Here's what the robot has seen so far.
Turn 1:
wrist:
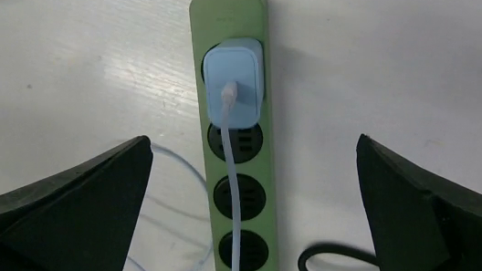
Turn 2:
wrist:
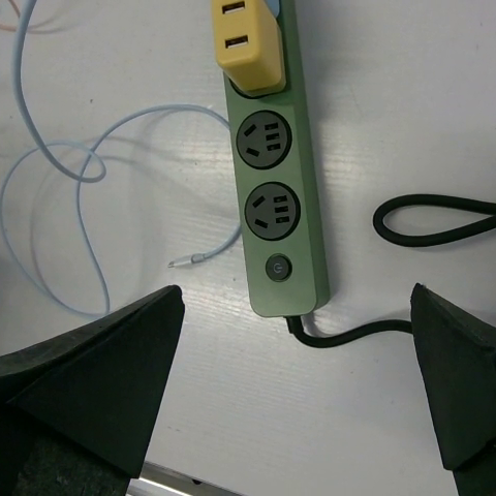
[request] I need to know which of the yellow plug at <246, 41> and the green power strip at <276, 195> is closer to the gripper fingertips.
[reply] The green power strip
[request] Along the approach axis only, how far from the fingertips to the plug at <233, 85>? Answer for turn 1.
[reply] 35 mm
